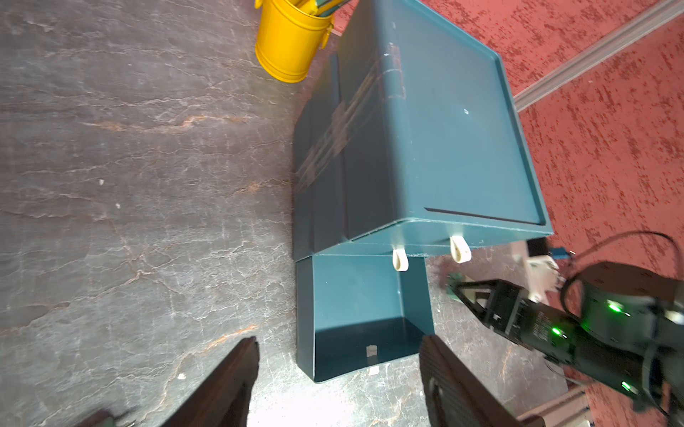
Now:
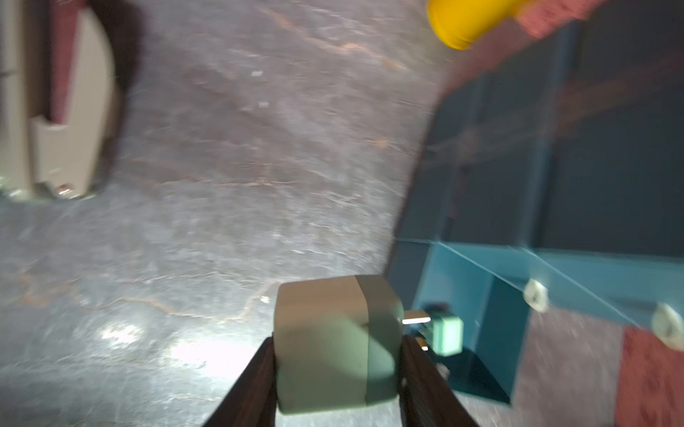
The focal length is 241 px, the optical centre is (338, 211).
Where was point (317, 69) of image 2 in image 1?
[165, 152]
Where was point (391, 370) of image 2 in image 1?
moved
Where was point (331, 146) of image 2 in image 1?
[203, 211]
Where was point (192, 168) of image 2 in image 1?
[59, 295]
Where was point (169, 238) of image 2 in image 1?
[54, 371]
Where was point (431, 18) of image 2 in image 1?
[262, 67]
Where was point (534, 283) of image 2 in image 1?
[396, 252]
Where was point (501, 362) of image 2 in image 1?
[421, 318]
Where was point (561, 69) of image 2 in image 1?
[338, 92]
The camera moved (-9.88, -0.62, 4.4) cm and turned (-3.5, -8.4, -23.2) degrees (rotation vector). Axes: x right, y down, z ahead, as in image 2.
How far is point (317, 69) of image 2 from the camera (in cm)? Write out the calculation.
Same point in image 1: (165, 152)
Lens distortion: small, but non-square pixels can throw off triangulation
Estimated depth ~ 27.1 cm
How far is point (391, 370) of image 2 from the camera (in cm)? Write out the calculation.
Same point in image 1: it moved, so can't triangulate
Estimated depth ~ 8.5 cm
